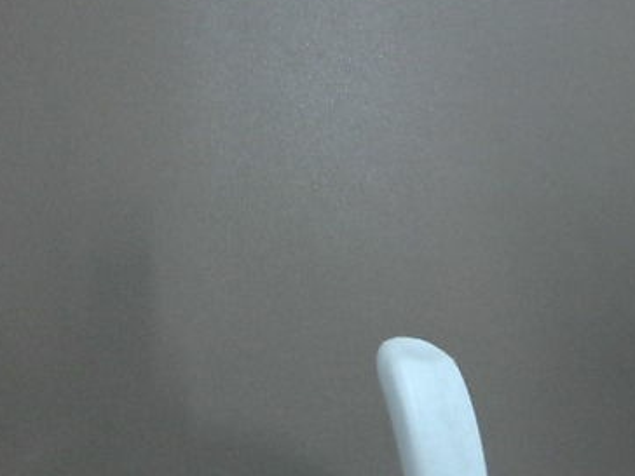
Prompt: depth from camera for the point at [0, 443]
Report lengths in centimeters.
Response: ~24.7 cm

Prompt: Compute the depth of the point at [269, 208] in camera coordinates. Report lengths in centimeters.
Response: ~29.0 cm

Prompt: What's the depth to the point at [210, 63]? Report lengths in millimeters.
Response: ~302 mm

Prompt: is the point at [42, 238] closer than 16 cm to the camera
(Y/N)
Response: N

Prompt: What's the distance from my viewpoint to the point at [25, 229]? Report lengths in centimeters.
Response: ~26.8 cm

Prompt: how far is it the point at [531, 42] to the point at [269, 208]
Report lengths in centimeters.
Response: ~14.4 cm

